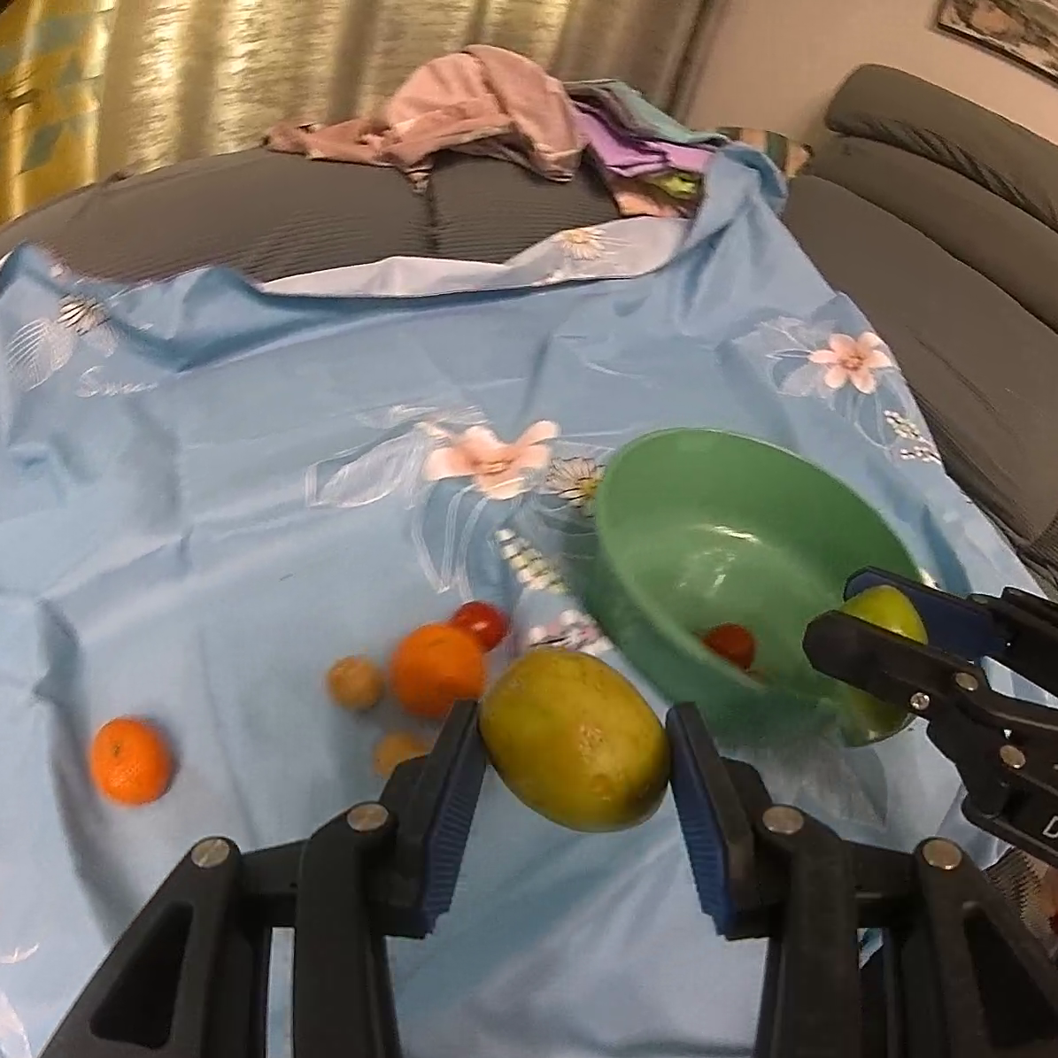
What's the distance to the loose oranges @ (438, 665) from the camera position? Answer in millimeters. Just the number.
234
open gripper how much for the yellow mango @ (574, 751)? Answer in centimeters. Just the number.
4.1
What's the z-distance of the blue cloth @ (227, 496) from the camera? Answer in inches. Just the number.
10.9
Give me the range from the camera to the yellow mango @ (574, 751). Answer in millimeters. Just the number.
99
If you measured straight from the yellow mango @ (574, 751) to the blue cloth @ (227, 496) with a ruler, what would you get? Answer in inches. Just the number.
11.5
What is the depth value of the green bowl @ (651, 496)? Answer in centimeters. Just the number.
33.7
